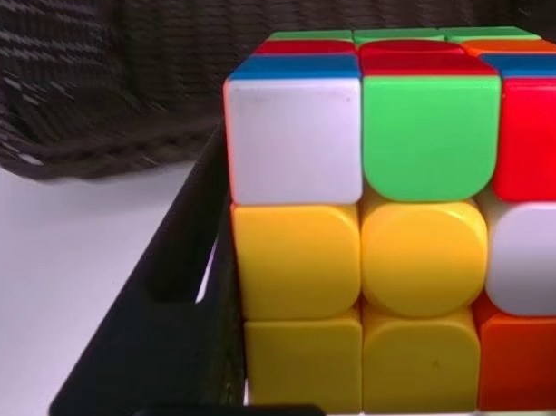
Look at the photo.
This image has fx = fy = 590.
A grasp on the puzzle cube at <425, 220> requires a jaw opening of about 2.0 cm.
